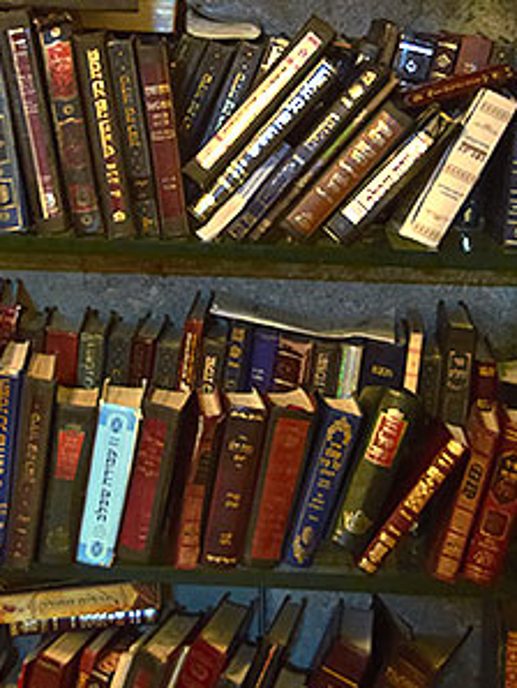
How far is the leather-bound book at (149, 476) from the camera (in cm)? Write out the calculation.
Opposite edges: (170, 389), (136, 563)
Real span ≈ 25.8 cm
Span in the image = √((170 - 136)² + (563 - 389)²) = 177 px
Focal length ≈ 1380 px
Distance = focal length × real span / span in the image = 1380 × 25.8 / 177 = 201.2 cm
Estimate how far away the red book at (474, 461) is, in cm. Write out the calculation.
Opposite edges: (495, 366), (445, 581)
Real span ≈ 31.9 cm
Span in the image = √((495 - 445)² + (581 - 366)²) = 221 px
Distance = focal length × real span / span in the image = 1380 × 31.9 / 221 = 199.2 cm
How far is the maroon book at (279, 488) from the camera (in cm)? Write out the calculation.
Opposite edges: (294, 389), (268, 565)
Real span ≈ 25.9 cm
Span in the image = √((294 - 268)² + (565 - 389)²) = 178 px
Distance = focal length × real span / span in the image = 1380 × 25.9 / 178 = 200.8 cm
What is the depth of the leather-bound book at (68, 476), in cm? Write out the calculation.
Opposite edges: (79, 388), (57, 565)
Real span ≈ 26.0 cm
Span in the image = √((79 - 57)² + (565 - 388)²) = 178 px
Distance = focal length × real span / span in the image = 1380 × 26.0 / 178 = 201.6 cm
